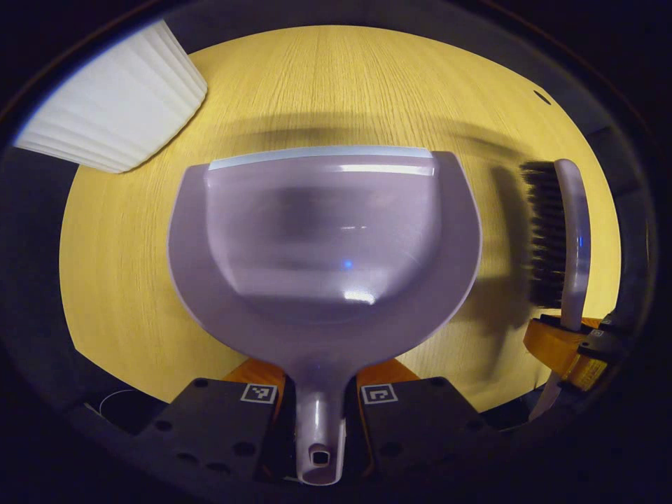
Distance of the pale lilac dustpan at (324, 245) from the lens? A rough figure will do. I'd say 145 mm.
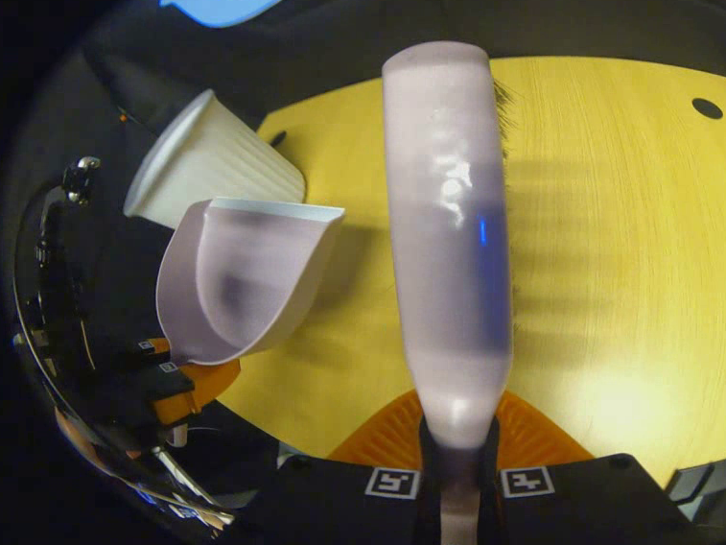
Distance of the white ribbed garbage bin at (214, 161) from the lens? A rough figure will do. I'd say 310 mm.
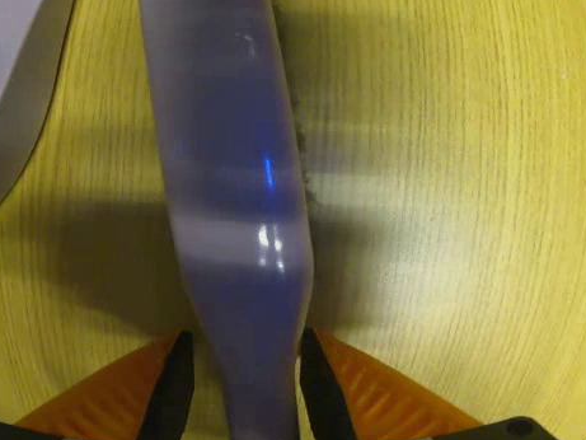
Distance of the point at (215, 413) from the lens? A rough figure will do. I'd say 166 mm.
